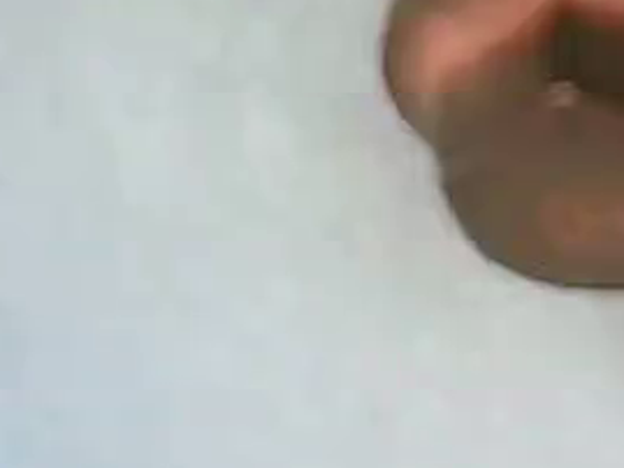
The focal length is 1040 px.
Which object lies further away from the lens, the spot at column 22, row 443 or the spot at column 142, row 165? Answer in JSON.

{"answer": "spot at column 22, row 443"}

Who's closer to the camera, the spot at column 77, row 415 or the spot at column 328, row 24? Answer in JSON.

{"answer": "spot at column 328, row 24"}

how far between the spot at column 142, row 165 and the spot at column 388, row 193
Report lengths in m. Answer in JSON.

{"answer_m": 0.038}

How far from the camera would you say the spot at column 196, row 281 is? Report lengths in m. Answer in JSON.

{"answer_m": 0.167}

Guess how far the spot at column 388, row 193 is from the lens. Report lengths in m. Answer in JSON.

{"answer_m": 0.156}

